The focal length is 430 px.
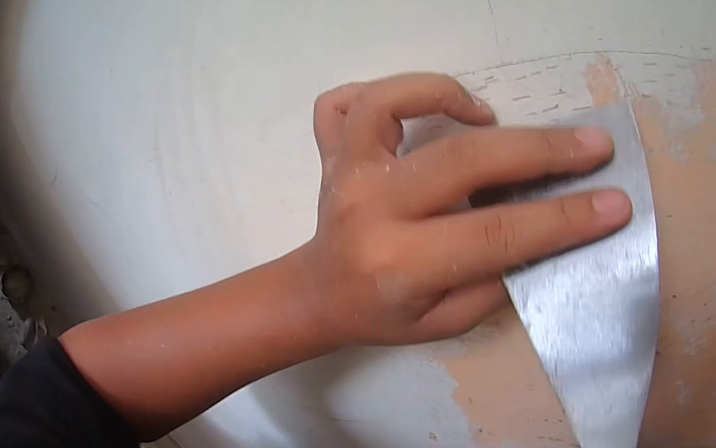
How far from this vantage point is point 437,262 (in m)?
0.138

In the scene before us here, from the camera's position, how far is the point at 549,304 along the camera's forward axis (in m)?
0.135

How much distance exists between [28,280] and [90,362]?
1.259 metres

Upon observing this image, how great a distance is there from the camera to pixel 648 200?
0.118m

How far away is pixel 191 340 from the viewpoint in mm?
218

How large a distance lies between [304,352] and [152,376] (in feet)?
0.307

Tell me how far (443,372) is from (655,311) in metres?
0.170

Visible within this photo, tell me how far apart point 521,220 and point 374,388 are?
232mm

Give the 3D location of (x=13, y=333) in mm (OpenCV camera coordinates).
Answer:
(-1135, 298, 1033)

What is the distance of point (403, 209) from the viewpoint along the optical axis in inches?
5.74

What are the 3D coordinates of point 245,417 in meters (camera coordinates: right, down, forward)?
(-0.166, 0.279, 0.565)

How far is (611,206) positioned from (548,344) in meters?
0.051

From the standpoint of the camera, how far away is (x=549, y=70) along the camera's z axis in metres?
0.140

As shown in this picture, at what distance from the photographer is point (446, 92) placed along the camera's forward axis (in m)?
0.147

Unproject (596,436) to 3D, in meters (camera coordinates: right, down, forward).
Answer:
(0.080, 0.066, 0.111)

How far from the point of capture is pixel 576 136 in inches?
5.02

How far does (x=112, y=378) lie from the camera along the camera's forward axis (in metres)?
0.211
